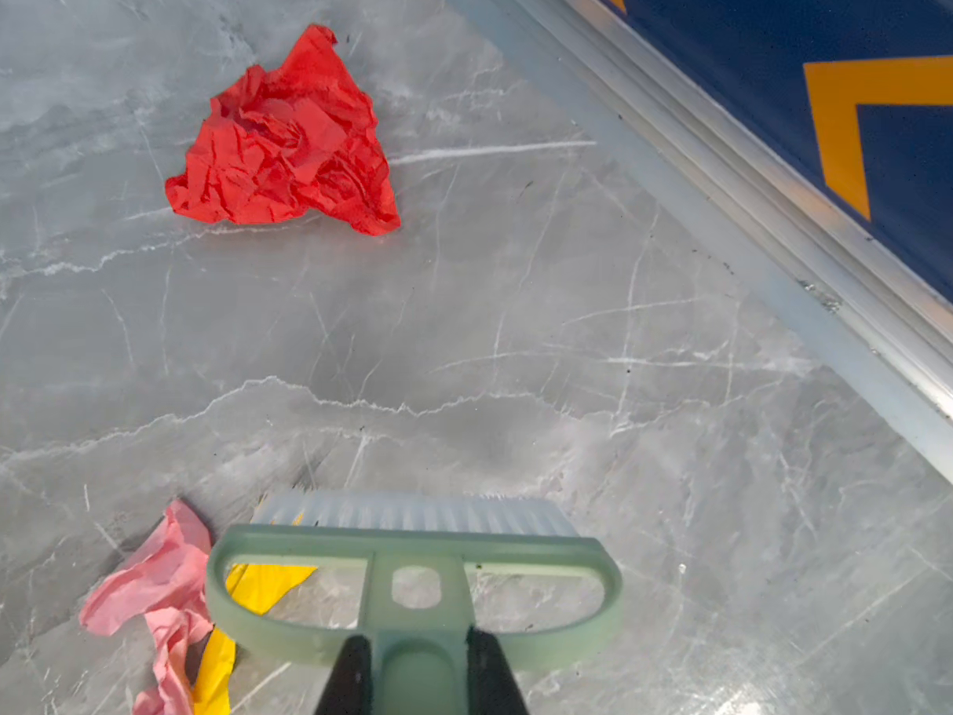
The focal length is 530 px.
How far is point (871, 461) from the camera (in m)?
0.202
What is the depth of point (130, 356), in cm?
25.3
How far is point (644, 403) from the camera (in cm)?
21.8
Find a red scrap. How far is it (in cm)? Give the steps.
Location: (282, 154)
Opposite edges: (281, 221), (294, 46)
Apparent size = sqrt((294 - 281)^2 + (221 - 46)^2) = 175 px
True size ≈ 7.6 cm
Depth = focal length * true size / apparent size = 530 * 7.6 / 175 = 23.0 cm
